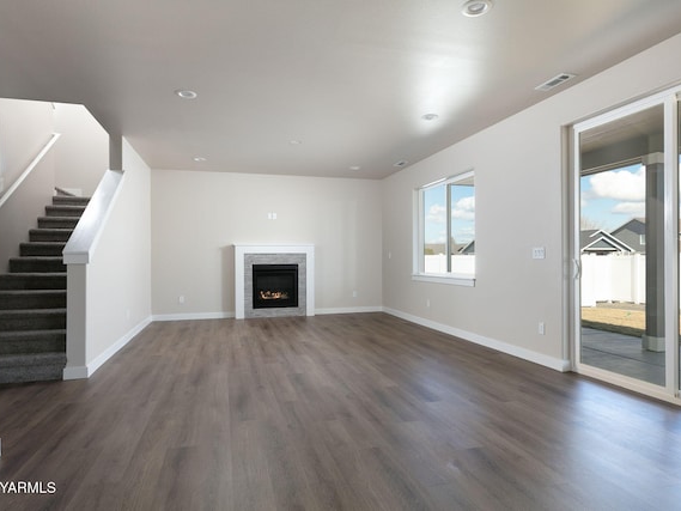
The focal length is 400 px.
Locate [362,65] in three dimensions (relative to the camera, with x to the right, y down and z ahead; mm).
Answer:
(167, -1500, 3132)

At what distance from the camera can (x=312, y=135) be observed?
197 inches

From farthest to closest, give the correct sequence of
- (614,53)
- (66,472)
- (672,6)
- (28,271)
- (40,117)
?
(40,117), (28,271), (614,53), (672,6), (66,472)

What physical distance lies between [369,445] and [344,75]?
279cm

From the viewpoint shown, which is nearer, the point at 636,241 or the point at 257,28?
the point at 257,28

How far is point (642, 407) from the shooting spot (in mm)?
2852

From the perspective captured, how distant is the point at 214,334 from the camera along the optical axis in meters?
5.62

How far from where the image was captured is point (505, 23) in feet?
8.42

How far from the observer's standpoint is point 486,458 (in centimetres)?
212

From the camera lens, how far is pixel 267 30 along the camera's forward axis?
2625 mm

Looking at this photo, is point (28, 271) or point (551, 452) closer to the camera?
point (551, 452)

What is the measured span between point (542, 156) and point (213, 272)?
545cm

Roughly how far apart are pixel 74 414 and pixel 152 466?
110 cm

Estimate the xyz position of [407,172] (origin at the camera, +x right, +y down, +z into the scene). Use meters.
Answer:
(1.16, -1.44, 6.92)

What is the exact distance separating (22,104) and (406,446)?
6.09m

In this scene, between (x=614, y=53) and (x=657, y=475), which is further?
(x=614, y=53)

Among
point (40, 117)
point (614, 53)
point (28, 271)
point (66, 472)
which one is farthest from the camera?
point (40, 117)

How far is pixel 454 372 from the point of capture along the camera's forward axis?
3.71m

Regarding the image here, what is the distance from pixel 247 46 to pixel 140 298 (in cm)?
448

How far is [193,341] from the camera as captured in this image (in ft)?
16.8

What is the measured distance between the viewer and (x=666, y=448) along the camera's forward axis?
2.24m

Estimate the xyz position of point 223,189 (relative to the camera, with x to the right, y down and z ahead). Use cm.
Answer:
(-213, -119, 716)

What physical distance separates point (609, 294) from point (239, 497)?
3.43m
